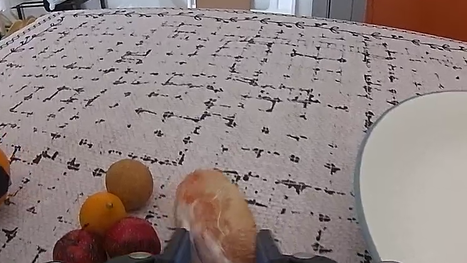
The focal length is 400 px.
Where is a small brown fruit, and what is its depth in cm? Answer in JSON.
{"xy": [127, 178], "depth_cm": 19.3}
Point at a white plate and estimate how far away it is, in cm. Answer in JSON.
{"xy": [447, 168], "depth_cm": 19.9}
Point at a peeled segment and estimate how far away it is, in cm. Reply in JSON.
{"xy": [212, 209], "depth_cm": 14.8}
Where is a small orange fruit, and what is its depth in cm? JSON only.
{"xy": [101, 209], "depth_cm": 17.0}
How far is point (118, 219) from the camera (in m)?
0.170
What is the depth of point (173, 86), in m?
0.296
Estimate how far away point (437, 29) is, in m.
0.574
